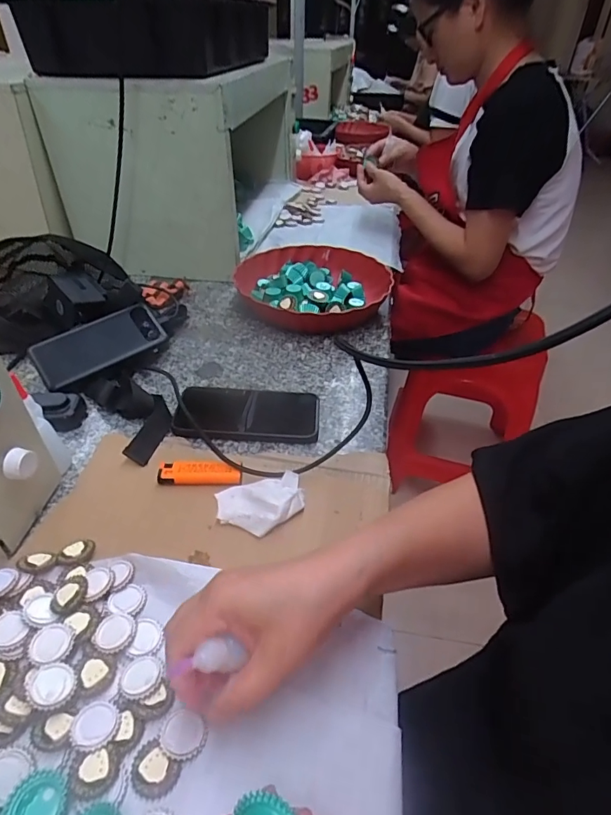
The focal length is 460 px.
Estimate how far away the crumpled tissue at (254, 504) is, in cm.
41.7
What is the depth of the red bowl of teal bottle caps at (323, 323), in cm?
75.5
